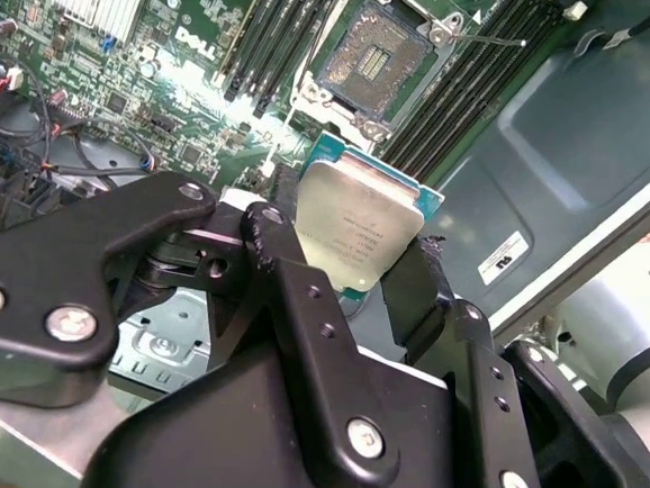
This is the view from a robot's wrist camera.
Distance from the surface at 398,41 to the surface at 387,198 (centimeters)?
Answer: 17.6 cm
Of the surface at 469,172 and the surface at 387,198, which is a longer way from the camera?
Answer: the surface at 469,172
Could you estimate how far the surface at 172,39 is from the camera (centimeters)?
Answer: 27.6 cm
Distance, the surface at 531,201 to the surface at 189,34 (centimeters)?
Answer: 22.5 cm
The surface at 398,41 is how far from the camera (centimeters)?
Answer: 27.4 cm
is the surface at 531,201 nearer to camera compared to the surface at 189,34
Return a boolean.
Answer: true
